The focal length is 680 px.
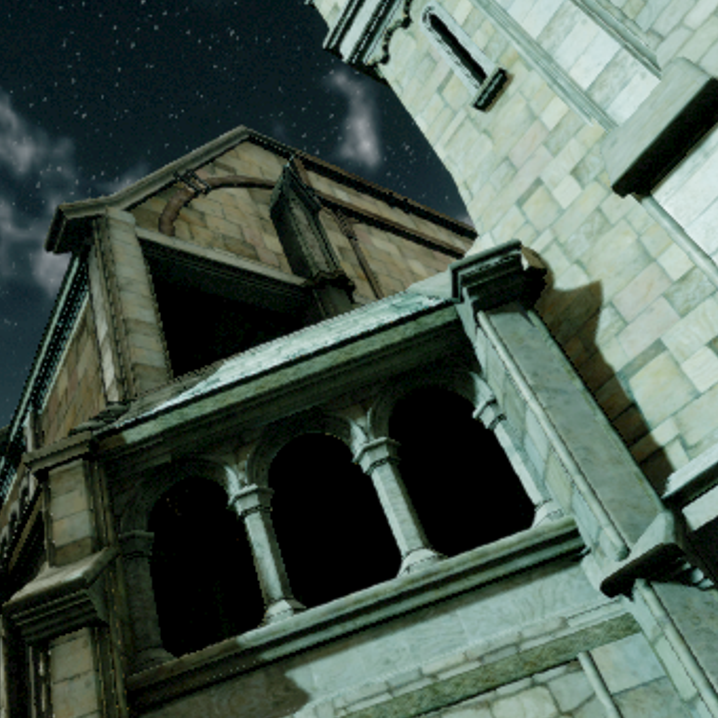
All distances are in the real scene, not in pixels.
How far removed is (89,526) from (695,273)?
587cm

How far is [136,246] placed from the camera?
1143cm

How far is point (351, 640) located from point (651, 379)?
3405 millimetres

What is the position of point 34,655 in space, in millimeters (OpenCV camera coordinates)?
(-3667, 3349, 6988)

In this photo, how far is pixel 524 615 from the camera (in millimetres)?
5416

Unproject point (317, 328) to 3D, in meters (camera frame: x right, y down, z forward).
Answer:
(-0.57, -0.33, 8.85)

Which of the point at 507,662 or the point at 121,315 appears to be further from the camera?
the point at 121,315

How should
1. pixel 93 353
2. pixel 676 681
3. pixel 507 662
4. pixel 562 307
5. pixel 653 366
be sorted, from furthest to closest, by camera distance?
pixel 93 353 > pixel 562 307 > pixel 653 366 > pixel 507 662 > pixel 676 681

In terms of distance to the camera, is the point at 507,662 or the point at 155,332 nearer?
the point at 507,662

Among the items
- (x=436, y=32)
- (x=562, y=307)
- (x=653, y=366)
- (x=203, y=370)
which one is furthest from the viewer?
(x=436, y=32)

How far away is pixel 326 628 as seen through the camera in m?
5.50

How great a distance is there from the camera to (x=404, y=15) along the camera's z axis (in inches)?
414

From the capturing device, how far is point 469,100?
9.13 metres

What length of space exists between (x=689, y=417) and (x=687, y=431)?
0.40 ft

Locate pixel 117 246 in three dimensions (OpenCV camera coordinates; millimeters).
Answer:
(-3954, -1742, 11121)

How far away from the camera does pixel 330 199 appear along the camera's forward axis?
17584mm

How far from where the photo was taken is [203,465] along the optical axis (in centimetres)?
704

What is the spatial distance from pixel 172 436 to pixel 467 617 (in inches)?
138

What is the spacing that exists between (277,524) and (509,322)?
5.96 m

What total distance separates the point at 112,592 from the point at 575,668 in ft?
13.0

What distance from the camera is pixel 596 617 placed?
5213 mm

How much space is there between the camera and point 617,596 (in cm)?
527

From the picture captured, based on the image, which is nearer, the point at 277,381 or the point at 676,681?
the point at 676,681
